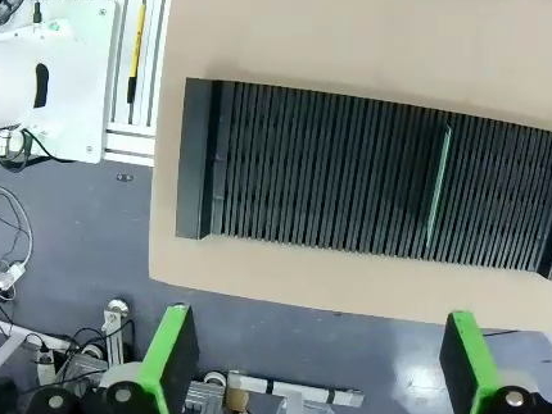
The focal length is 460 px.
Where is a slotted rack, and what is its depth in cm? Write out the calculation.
Location: (299, 181)
Opposite edges: (376, 253), (394, 103)
Span in the image = sqrt((394 - 376)**2 + (253 - 103)**2) = 151 px
Real span ~ 17.5 cm
Depth = focal length * real span / span in the image = 460 * 17.5 / 151 = 53.3 cm
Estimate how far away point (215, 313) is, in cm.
157.2
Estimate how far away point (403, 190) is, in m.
0.514
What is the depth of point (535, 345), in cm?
162.0
